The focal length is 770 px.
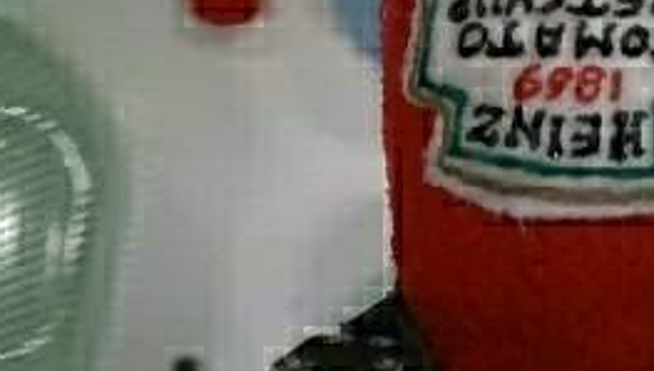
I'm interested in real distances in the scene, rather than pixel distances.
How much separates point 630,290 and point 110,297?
1.284 feet

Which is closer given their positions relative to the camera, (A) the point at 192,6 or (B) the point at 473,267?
(B) the point at 473,267

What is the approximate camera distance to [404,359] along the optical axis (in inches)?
4.81

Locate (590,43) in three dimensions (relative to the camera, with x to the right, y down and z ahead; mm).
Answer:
(44, -24, 126)

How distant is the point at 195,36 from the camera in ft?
1.530

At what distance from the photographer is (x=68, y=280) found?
1.569 ft

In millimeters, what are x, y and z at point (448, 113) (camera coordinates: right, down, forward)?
(21, -13, 134)

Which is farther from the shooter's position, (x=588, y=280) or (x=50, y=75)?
(x=50, y=75)

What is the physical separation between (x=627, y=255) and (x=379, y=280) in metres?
0.324

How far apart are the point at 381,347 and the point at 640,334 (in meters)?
0.046

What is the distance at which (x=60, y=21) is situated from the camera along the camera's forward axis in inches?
19.09

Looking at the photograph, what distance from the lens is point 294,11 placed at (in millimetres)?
461

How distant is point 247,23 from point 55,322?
213 millimetres

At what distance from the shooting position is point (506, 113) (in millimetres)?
130

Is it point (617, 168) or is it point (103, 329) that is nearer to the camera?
point (617, 168)

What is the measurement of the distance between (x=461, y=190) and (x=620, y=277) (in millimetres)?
31

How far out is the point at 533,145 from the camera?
12.9 centimetres

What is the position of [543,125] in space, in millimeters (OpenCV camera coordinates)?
(37, -10, 128)

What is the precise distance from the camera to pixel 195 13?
1.533ft

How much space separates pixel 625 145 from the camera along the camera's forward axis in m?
0.126
